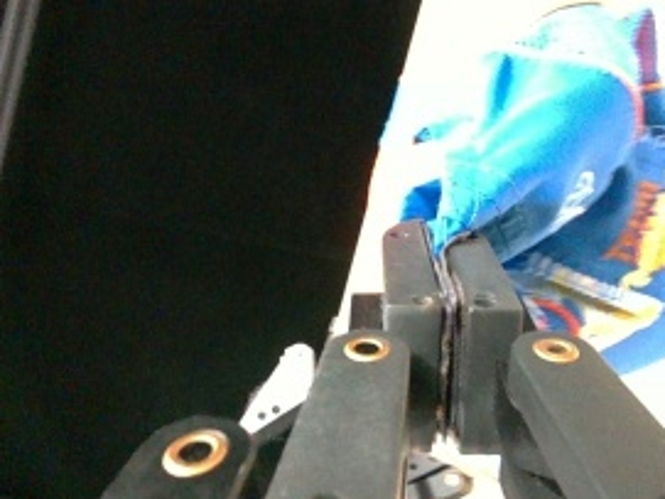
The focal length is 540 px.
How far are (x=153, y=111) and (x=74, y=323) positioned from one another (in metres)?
0.47

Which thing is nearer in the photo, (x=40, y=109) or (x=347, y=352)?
(x=347, y=352)

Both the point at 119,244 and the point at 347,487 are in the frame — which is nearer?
the point at 347,487

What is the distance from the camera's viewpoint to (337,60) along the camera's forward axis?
1234 millimetres

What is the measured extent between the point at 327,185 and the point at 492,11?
842 millimetres

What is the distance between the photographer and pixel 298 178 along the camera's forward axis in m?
1.28

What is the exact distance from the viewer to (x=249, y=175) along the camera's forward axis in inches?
48.51

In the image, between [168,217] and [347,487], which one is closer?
[347,487]

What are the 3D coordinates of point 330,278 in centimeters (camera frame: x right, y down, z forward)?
(-0.2, 7.4, 138.1)

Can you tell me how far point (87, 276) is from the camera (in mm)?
1165

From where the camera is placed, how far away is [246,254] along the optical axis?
50.40 inches

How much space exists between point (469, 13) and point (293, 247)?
86.3cm

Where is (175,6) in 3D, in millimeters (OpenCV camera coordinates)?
(-313, -490, 1085)

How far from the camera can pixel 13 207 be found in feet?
3.54

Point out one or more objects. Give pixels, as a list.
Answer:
- fabric [523,151]

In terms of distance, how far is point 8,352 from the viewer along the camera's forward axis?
1145mm

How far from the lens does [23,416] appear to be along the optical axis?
3.915 ft

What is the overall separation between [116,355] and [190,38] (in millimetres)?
703
